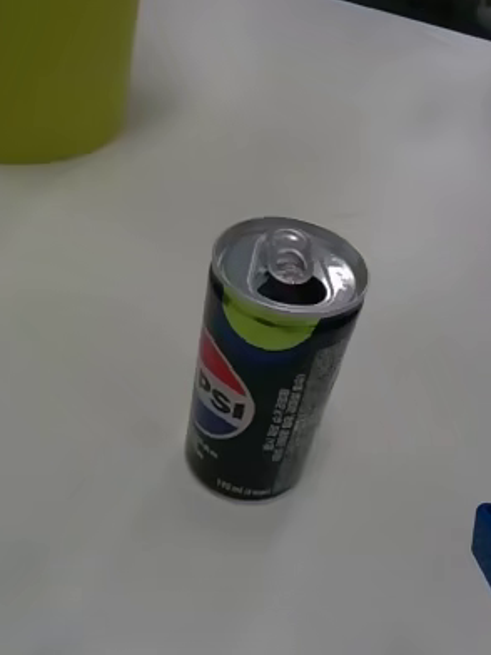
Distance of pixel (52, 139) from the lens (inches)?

16.9 in.

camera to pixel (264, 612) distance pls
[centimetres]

23.4 cm.

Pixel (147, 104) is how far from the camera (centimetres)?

52.3 cm.

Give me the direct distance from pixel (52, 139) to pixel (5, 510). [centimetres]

26.6 cm.

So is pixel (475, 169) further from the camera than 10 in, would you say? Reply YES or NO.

YES.

